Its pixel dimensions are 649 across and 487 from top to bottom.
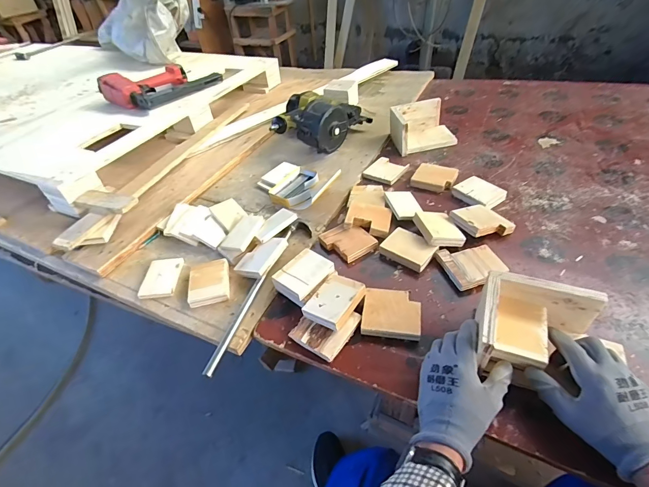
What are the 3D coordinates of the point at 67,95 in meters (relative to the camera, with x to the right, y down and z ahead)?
(-0.857, -0.492, 1.150)

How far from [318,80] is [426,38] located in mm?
880

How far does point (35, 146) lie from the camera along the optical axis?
89.8cm

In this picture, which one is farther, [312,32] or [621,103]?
[312,32]

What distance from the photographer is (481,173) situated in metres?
0.811

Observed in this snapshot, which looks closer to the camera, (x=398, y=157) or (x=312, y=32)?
(x=398, y=157)

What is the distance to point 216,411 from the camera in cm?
112.1

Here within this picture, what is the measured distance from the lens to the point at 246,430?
1055 millimetres

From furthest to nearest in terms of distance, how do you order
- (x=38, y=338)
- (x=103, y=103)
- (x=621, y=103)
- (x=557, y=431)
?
(x=38, y=338) > (x=103, y=103) > (x=621, y=103) > (x=557, y=431)

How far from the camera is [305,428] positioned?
3.473 ft

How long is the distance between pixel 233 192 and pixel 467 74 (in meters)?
1.850

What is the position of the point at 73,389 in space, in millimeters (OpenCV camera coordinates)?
(-855, 499, 1175)

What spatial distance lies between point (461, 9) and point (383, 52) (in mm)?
550

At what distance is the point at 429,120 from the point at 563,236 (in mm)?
469

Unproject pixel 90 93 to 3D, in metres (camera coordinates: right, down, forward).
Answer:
(-0.764, -0.489, 1.126)

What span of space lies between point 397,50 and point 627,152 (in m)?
1.608

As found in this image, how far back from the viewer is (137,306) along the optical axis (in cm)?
64.7

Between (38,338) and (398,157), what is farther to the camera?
(38,338)

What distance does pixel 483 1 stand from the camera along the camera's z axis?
5.507 ft

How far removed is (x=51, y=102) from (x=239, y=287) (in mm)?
1020

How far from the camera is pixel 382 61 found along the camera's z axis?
4.152 feet

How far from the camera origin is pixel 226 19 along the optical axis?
89.16 inches

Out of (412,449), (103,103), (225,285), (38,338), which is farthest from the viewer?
(38,338)
